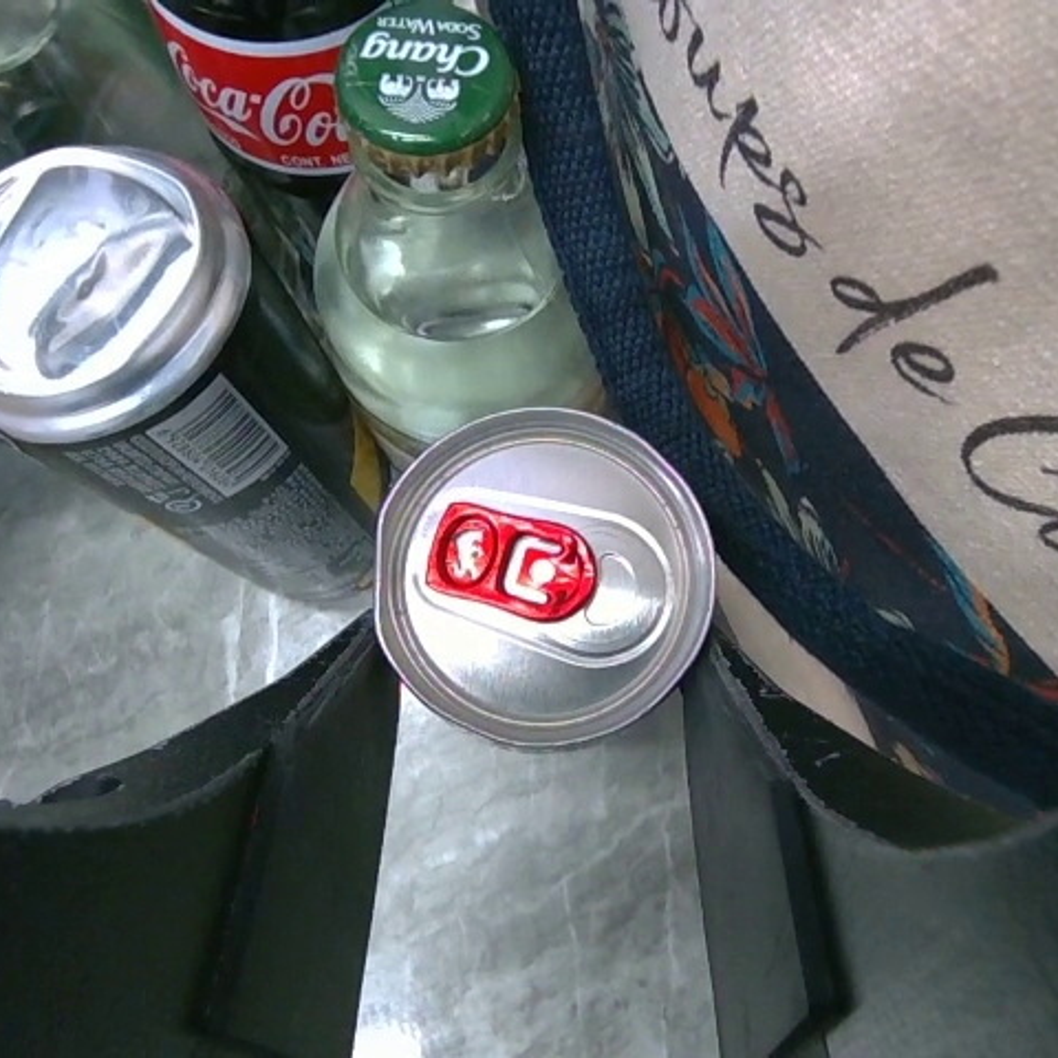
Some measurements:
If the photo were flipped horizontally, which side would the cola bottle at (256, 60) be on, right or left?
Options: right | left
right

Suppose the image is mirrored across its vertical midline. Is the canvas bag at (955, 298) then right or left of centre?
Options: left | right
left

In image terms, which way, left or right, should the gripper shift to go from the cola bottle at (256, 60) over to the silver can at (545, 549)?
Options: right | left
right

